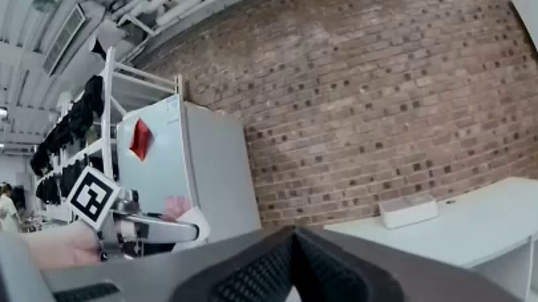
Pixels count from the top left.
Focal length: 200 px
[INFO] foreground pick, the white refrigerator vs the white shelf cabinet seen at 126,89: white refrigerator
